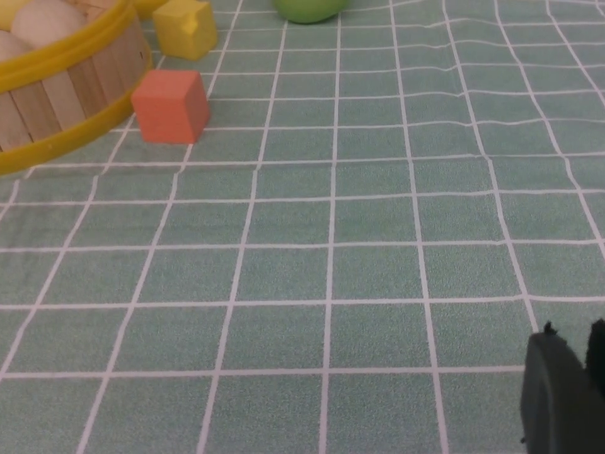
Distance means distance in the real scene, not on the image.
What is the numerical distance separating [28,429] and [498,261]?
9.11 inches

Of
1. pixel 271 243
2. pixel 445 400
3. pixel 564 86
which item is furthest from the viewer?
pixel 564 86

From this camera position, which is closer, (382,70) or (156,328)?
(156,328)

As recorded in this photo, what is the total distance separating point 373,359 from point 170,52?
0.336m

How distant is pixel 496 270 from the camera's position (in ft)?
0.941

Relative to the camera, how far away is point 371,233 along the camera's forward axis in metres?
0.314

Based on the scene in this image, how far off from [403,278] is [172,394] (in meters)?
0.123

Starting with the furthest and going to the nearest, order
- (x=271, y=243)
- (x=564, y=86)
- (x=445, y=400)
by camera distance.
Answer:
(x=564, y=86) → (x=271, y=243) → (x=445, y=400)

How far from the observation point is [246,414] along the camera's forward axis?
243 millimetres

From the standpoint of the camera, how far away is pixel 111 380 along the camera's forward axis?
0.263 m

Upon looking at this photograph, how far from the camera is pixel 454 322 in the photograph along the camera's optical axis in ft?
0.873

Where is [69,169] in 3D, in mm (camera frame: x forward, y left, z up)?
(383, 151, 37)

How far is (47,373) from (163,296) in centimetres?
6.1

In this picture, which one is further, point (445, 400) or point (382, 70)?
point (382, 70)

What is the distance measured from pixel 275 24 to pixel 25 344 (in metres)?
0.351

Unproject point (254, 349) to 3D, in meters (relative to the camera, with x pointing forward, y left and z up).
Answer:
(0.267, 0.022, -0.057)

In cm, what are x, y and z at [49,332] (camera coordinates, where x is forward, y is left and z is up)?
(28.6, 12.2, -5.1)

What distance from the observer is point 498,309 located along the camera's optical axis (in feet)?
0.882

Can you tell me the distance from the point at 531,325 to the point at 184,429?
0.161m

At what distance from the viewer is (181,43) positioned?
0.471 m

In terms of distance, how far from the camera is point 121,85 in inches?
15.96

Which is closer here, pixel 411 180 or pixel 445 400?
pixel 445 400

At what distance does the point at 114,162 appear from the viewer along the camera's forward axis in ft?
1.265
